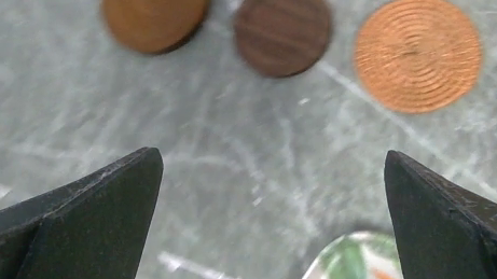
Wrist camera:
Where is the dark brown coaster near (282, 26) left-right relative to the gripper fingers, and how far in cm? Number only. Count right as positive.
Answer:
-0.8
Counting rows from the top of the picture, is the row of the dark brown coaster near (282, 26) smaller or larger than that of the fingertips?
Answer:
smaller
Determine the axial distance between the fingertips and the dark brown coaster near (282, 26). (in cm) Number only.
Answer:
21.1
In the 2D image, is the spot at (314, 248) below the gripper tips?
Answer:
yes
